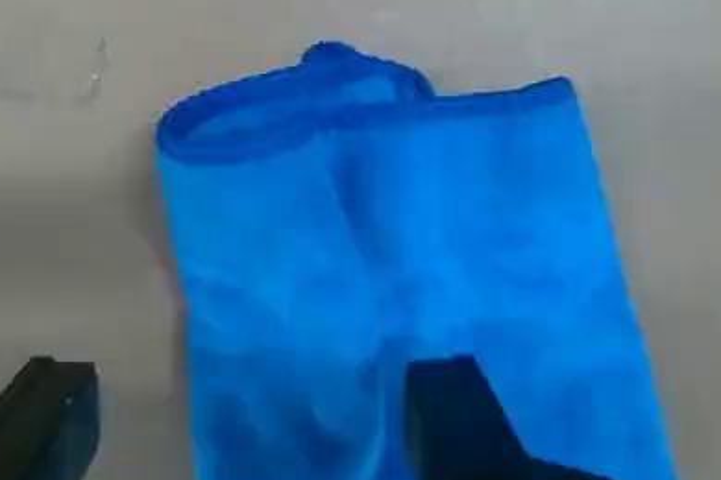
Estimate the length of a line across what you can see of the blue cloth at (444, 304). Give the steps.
Physical size ≈ 11.6 cm
Edges: (187, 334), (626, 284)
Apparent size = √((626 − 187)² + (334 − 284)²) = 442 px
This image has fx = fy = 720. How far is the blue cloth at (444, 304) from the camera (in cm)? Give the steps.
Distance = focal length × physical size ÷ apparent size = 720 × 11.6 ÷ 442 = 18.9 cm
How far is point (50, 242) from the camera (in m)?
0.201
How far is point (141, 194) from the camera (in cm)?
20.1
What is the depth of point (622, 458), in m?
0.192
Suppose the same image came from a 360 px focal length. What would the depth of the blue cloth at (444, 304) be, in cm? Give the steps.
Distance = focal length × physical size ÷ apparent size = 360 × 11.6 ÷ 442 = 9.4 cm
